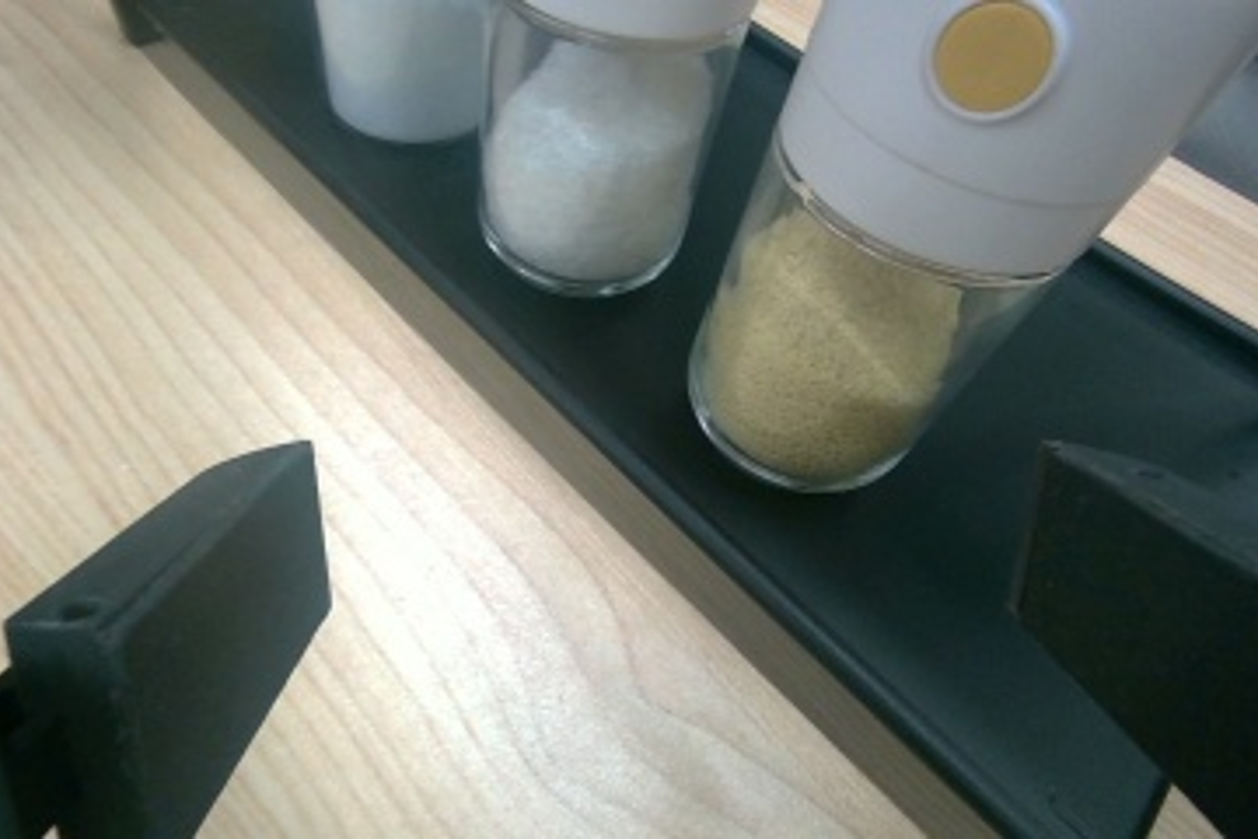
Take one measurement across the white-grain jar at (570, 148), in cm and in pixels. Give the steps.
True size: about 5.8 cm
Endpoints: (480, 148), (707, 148)
Apparent size = 707 - 480 = 227 px
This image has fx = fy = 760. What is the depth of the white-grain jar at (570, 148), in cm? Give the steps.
Depth = focal length * true size / apparent size = 760 * 5.8 / 227 = 19.4 cm
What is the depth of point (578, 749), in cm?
15.8
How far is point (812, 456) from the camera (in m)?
0.177
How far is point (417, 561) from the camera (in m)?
0.175
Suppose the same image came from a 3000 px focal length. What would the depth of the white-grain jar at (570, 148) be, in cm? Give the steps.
Depth = focal length * true size / apparent size = 3000 * 5.8 / 227 = 76.7 cm
